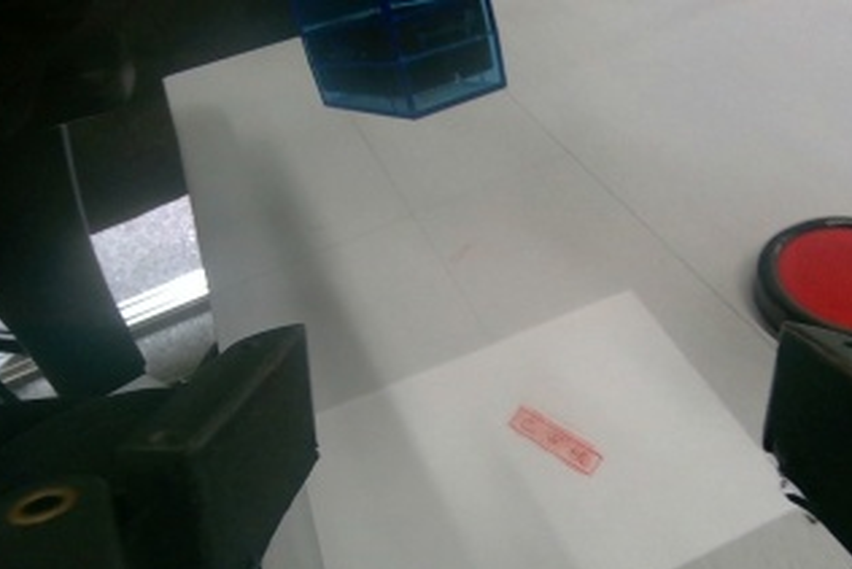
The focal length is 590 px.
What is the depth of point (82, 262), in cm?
37.9
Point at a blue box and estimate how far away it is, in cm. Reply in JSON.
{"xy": [405, 60], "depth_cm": 10.0}
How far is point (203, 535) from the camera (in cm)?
6.8
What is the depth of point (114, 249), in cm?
134.1
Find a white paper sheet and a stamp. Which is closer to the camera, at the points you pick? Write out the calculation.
White paper sheet: pixel (486, 543), depth ≈ 19.0 cm
Stamp: pixel (554, 438), depth ≈ 21.0 cm
Compare the depths: 19.0 < 21.0
Closer: white paper sheet
